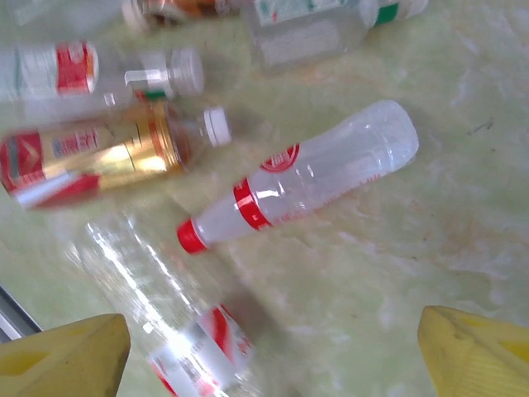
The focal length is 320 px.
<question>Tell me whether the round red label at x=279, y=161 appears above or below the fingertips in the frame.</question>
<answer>above</answer>
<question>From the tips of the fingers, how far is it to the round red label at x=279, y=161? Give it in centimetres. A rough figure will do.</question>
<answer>17</answer>
